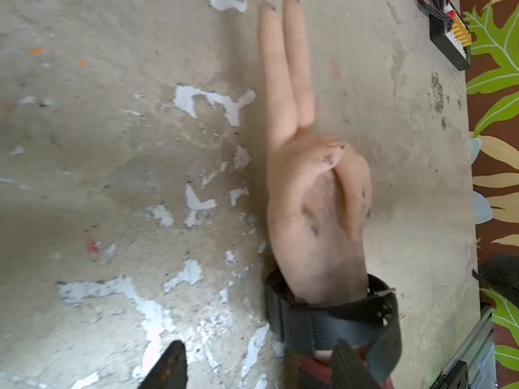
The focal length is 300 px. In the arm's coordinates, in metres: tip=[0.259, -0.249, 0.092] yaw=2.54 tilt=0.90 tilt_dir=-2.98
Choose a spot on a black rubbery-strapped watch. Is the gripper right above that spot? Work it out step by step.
Black rubbery-strapped watch: pixel (307, 327)
Spot straight below the gripper: (158, 306)
Error right in the image ≈ 0.063 m
Error up in the image ≈ -0.012 m
Image right, in the arm's axes = (cos(yaw), sin(yaw)) = (cos(2.54), sin(2.54)) = (-0.824, 0.566)
Image up, in the arm's axes = (-sin(yaw), cos(yaw)) = (-0.566, -0.824)
Move = error right × image right + error up × image up = 0.063 × (-0.824, 0.566) + (-0.012) × (-0.566, -0.824) = (-0.045, 0.046) m
New position = tip + move = (0.259, -0.249) + (-0.045, 0.046) = (0.214, -0.203) m
Distance to move = √((-0.045)² + 0.046²) = 0.064 m
Lined up (within 0.02 m)? 0.064 ≥ 0.02, so no
